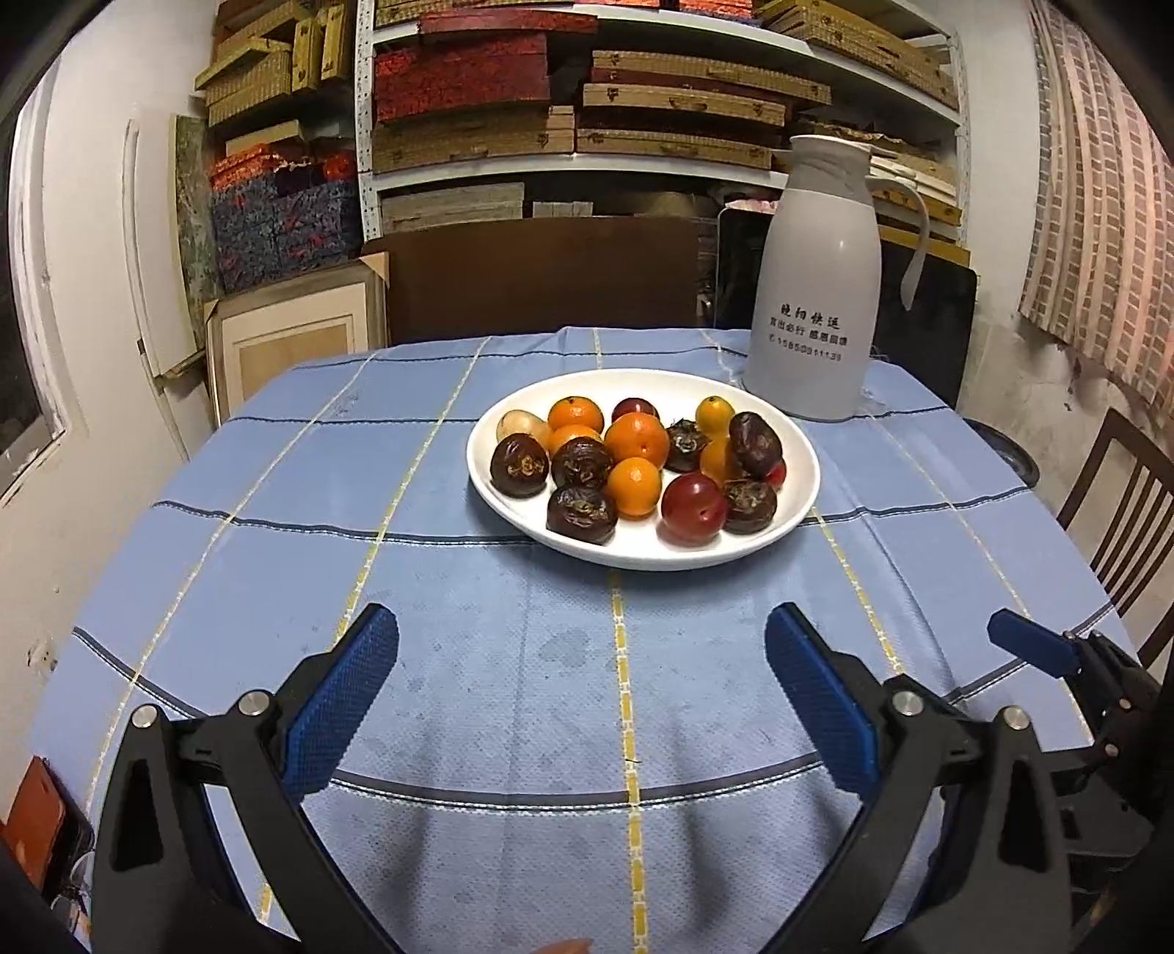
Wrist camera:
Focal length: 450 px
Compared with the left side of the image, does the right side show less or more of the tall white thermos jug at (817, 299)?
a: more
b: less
a: more

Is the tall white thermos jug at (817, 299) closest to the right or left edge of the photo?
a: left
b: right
b: right

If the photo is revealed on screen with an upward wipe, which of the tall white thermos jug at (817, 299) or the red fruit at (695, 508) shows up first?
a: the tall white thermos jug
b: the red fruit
b: the red fruit

